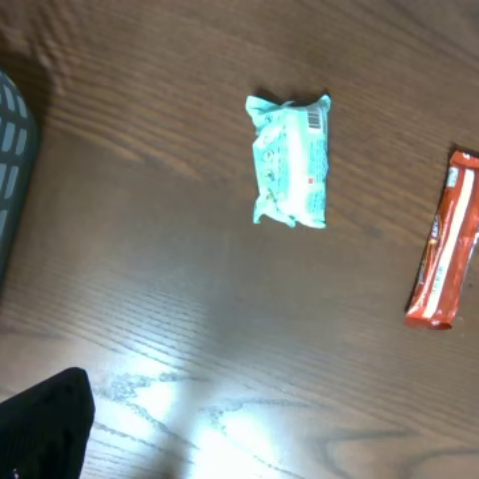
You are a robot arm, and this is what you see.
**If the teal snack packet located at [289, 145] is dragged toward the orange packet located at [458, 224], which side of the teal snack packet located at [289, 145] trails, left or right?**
Left

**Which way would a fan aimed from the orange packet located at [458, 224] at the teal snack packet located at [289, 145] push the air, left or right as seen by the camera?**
Left

